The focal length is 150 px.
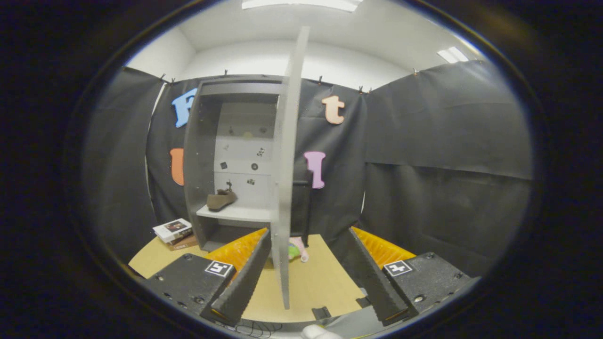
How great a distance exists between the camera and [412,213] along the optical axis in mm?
826

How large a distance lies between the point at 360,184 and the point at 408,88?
3.370 feet

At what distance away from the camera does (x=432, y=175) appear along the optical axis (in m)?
0.717

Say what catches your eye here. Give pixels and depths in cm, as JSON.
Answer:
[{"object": "table", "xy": [311, 282], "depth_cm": 52.3}, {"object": "grey shoe cabinet", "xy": [202, 155], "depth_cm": 59.5}, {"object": "brown shoe", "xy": [220, 199], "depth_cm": 60.3}]

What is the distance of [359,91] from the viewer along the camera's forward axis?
1238 mm

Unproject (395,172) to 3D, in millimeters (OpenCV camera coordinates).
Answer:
(646, -30, 998)

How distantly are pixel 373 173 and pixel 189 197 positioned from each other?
4.170 feet

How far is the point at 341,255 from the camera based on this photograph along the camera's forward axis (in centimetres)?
139.3

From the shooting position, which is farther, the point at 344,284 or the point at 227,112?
the point at 227,112

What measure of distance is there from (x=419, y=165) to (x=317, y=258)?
0.902 meters

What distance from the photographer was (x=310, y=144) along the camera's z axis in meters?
1.183

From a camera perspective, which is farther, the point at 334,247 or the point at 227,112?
the point at 334,247

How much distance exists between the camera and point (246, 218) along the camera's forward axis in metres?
0.540

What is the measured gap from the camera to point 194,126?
1.566ft

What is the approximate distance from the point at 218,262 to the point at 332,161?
120.8 centimetres

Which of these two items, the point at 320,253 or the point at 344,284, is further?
the point at 320,253

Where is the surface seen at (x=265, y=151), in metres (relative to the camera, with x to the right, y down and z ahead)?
(-0.219, -0.151, 0.806)

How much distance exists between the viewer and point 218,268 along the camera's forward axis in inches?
2.51
